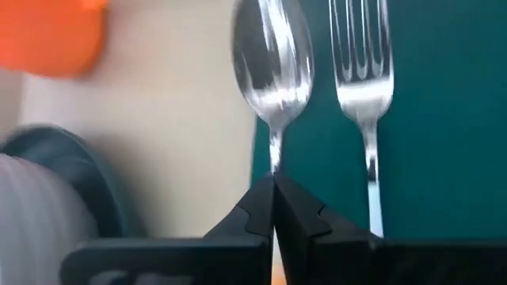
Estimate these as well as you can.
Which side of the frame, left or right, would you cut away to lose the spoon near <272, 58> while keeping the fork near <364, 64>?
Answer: left
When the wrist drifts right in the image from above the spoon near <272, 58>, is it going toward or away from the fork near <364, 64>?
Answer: toward
